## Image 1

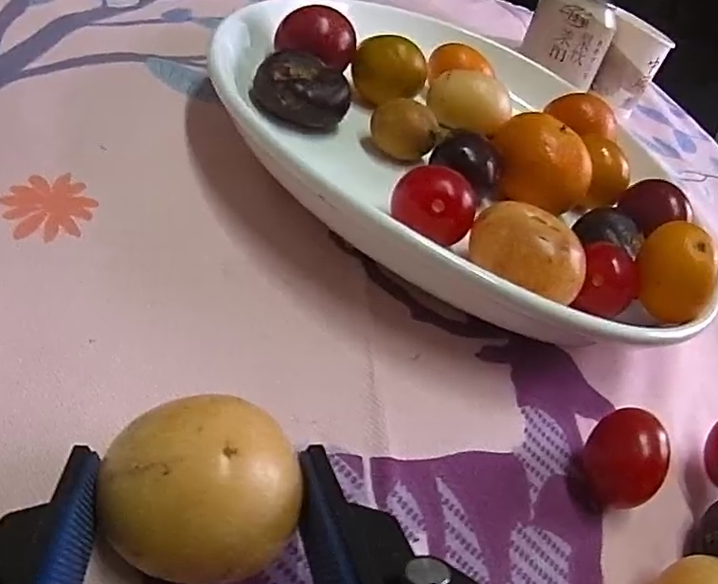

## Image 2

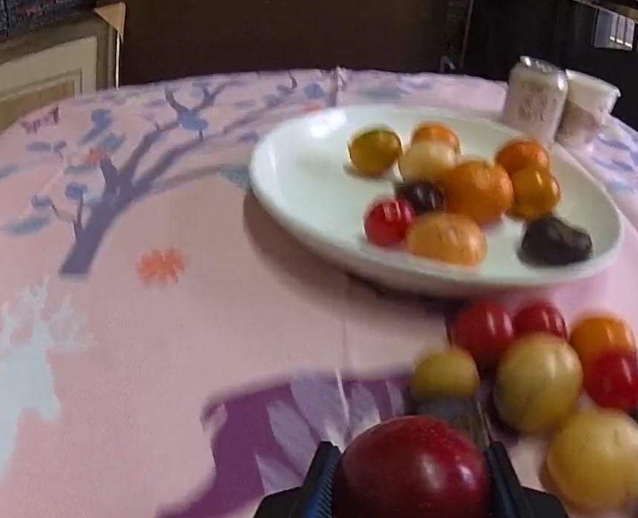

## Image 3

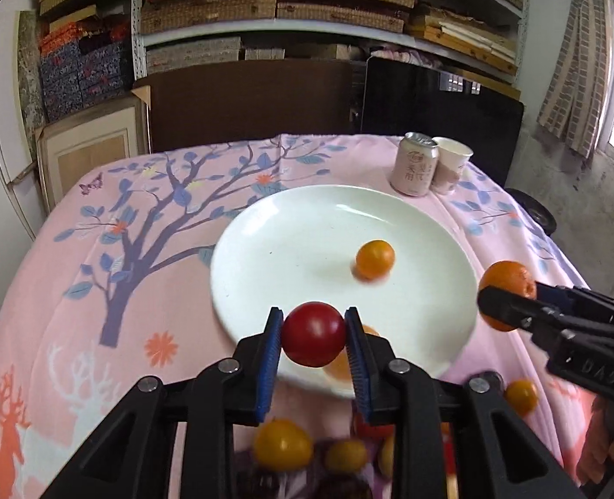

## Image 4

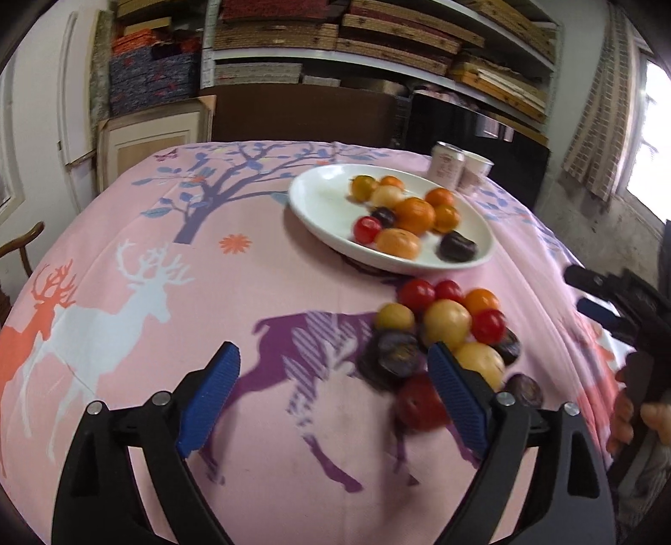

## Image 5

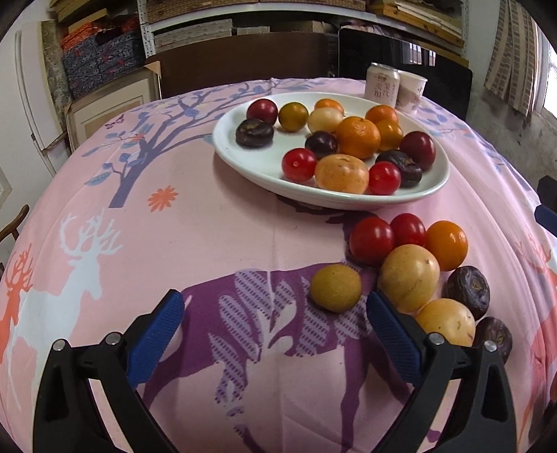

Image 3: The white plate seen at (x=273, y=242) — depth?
I'd estimate 28.8 cm.

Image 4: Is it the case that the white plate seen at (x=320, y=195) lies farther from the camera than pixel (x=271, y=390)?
Yep

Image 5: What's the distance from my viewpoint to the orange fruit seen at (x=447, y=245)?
The orange fruit seen at (x=447, y=245) sits about 11.9 cm away.

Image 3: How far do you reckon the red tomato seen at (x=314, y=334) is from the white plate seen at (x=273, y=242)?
Just about 19.3 cm.

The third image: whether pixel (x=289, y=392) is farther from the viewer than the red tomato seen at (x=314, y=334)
Yep

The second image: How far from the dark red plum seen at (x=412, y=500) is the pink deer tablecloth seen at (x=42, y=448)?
Best guess: 16.5 cm.

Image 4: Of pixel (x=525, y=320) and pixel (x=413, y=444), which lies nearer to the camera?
That would be pixel (x=413, y=444).

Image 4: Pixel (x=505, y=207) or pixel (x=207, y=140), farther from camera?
Pixel (x=207, y=140), I'd say.

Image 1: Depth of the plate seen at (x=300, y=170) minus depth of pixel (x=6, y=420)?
4.9 cm farther.

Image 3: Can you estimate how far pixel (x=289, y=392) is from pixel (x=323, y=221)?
That's roughly 20.1 cm.

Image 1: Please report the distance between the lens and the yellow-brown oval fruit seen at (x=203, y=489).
Roughly 9.2 cm from the viewpoint.

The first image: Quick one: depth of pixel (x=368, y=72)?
26.2 cm from the camera.

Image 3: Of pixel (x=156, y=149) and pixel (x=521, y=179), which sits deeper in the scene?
It's pixel (x=521, y=179).

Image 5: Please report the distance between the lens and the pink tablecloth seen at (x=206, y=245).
Depth: 15.6 cm.

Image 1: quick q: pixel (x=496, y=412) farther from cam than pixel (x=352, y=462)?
Yep

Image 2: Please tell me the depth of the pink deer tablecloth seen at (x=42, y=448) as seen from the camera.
I'd estimate 16.2 cm.

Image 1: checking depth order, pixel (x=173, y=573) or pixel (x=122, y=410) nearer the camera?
Pixel (x=173, y=573) is in front.

